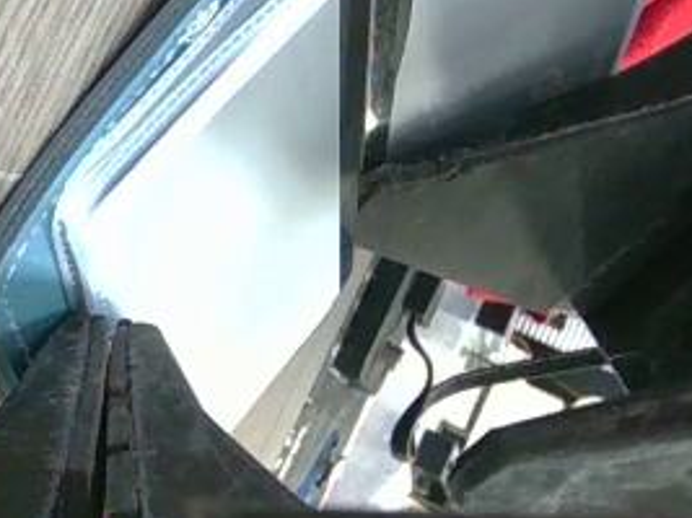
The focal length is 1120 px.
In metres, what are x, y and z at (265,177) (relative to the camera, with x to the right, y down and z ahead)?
(-0.012, -0.012, 0.161)

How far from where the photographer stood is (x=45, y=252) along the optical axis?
12.3 cm

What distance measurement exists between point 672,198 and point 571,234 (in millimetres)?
22

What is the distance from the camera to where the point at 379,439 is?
1.520 feet

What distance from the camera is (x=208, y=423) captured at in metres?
0.099

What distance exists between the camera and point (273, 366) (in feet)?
0.681

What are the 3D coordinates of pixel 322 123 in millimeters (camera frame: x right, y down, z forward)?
(-4, -20, 169)

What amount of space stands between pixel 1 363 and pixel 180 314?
3.9cm

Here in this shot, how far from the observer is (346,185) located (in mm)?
189

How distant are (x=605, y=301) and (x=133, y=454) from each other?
6.95 inches

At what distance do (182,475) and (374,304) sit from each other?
29.4 centimetres

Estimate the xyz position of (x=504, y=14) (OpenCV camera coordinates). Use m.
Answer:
(0.024, -0.039, 0.186)

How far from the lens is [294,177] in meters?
0.170

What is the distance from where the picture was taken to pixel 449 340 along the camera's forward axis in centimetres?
46.9

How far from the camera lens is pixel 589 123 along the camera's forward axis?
210mm

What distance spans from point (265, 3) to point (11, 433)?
0.228 feet

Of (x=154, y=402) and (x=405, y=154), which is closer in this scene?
(x=154, y=402)

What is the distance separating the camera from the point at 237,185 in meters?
0.155

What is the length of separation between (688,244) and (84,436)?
0.578 ft
